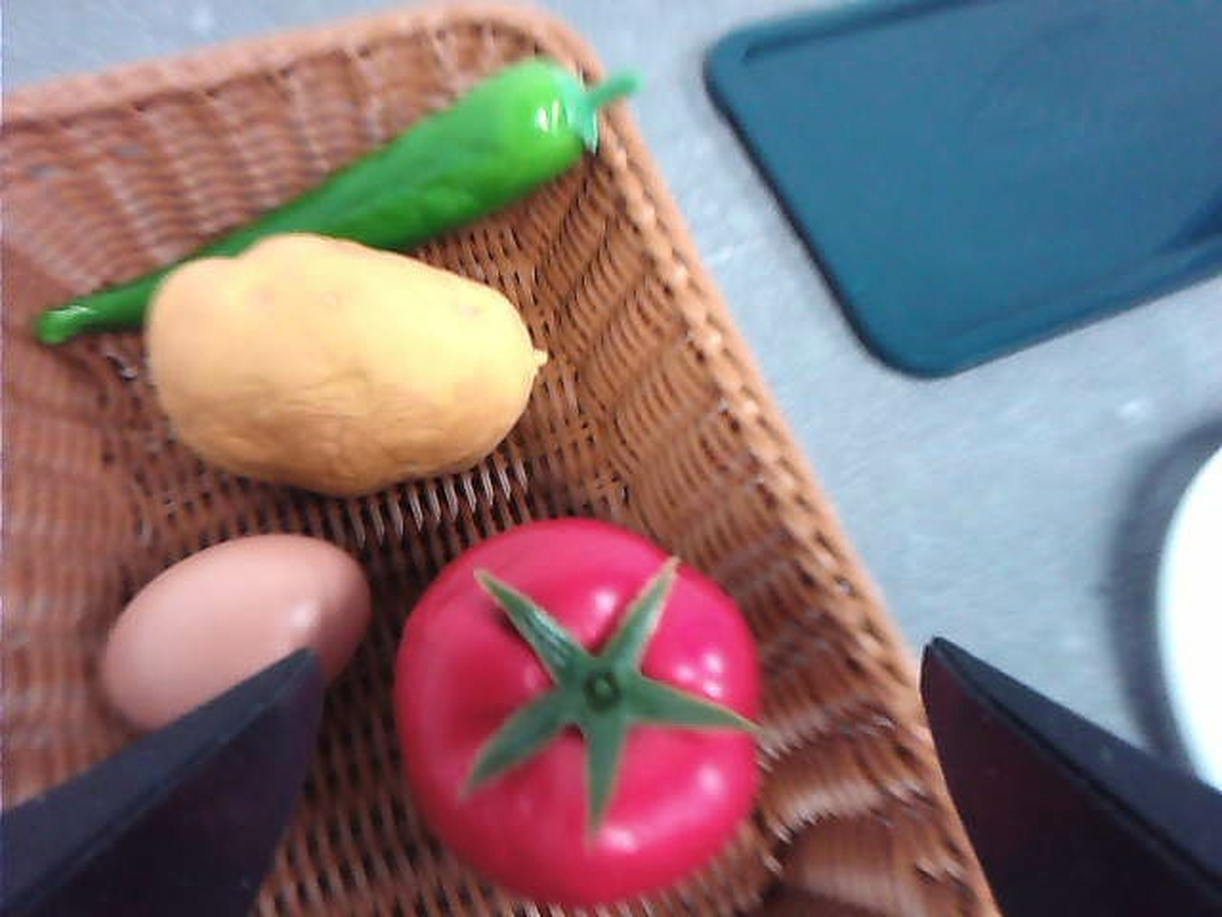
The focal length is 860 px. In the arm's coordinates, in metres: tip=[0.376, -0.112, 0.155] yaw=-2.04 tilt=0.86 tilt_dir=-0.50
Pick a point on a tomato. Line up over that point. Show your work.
Tomato: at (583, 713)
Where the gripper would land: (622, 734)
Gap right in the picture ≈ -0.008 m
Gap up in the picture ≈ 0.004 m
Picture right, in the arm's axes = (cos(yaw), sin(yaw)) = (cos(-2.04), sin(-2.04)) = (-0.452, -0.892)
Picture up, in the arm's axes = (-sin(yaw), cos(yaw)) = (0.892, -0.452)
Move = gap right × picture right + gap up × picture up = -0.008 × (-0.452, -0.892) + 0.004 × (0.892, -0.452) = (0.007, 0.005) m
Goal = tip + move = (0.376, -0.112) + (0.007, 0.005) = (0.383, -0.107) m
Distance to move = √(0.007² + 0.005²) = 0.009 m
Lined up before moving (within 0.02 m)? 0.009 < 0.02, so yes
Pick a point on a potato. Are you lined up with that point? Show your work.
Potato: at (335, 362)
Where the gripper would land: (622, 734)
Gap right in the picture ≈ -0.068 m
Gap up in the picture ≈ 0.085 m
Picture right, in the arm's axes = (cos(yaw), sin(yaw)) = (cos(-2.04), sin(-2.04)) = (-0.452, -0.892)
Picture up, in the arm's axes = (-sin(yaw), cos(yaw)) = (0.892, -0.452)
Move = gap right × picture right + gap up × picture up = -0.068 × (-0.452, -0.892) + 0.085 × (0.892, -0.452) = (0.107, 0.022) m
Goal = tip + move = (0.376, -0.112) + (0.107, 0.022) = (0.483, -0.090) m
Distance to move = √(0.107² + 0.022²) = 0.109 m
Lined up (within 0.02 m)? 0.109 ≥ 0.02, so no
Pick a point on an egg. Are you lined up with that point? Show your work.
Egg: at (235, 623)
Where the gripper would land: (622, 734)
Gap right in the picture ≈ -0.088 m
Gap up in the picture ≈ 0.029 m
Picture right, in the arm's axes = (cos(yaw), sin(yaw)) = (cos(-2.04), sin(-2.04)) = (-0.452, -0.892)
Picture up, in the arm's axes = (-sin(yaw), cos(yaw)) = (0.892, -0.452)
Move = gap right × picture right + gap up × picture up = -0.088 × (-0.452, -0.892) + 0.029 × (0.892, -0.452) = (0.066, 0.065) m
Goal = tip + move = (0.376, -0.112) + (0.066, 0.065) = (0.442, -0.047) m
Distance to move = √(0.066² + 0.065²) = 0.093 m
Lined up (within 0.02 m)? 0.093 ≥ 0.02, so no
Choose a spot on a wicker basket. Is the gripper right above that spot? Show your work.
Wicker basket: at (755, 497)
Where the gripper would land: (622, 734)
Gap right in the picture ≈ 0.033 m
Gap up in the picture ≈ 0.061 m
Picture right, in the arm's axes = (cos(yaw), sin(yaw)) = (cos(-2.04), sin(-2.04)) = (-0.452, -0.892)
Picture up, in the arm's axes = (-sin(yaw), cos(yaw)) = (0.892, -0.452)
Move = gap right × picture right + gap up × picture up = 0.033 × (-0.452, -0.892) + 0.061 × (0.892, -0.452) = (0.039, -0.057) m
Goal = tip + move = (0.376, -0.112) + (0.039, -0.057) = (0.415, -0.169) m
Distance to move = √(0.039² + (-0.057)²) = 0.069 m
Lined up (within 0.02 m)? 0.069 ≥ 0.02, so no
